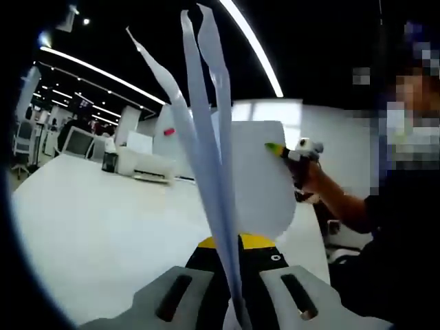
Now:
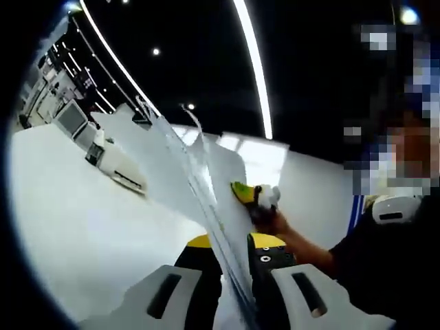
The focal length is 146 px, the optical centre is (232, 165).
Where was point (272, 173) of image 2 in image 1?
[291, 130]
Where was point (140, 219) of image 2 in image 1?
[167, 208]
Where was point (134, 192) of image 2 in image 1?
[158, 184]
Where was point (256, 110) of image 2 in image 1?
[260, 72]
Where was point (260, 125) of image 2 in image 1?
[269, 86]
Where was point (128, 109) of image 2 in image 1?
[133, 110]
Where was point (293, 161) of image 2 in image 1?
[310, 114]
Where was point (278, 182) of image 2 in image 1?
[300, 138]
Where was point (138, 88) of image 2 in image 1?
[135, 87]
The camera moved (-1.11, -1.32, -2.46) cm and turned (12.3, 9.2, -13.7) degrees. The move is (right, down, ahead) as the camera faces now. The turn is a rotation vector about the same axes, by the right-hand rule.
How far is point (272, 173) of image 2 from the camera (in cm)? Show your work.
In image 1: (291, 130)
Lens distortion: too large to triangulate
Depth: about 281.6 cm
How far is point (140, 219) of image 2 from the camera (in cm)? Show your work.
In image 1: (167, 208)
Lens distortion: too large to triangulate
Depth: about 33.9 cm
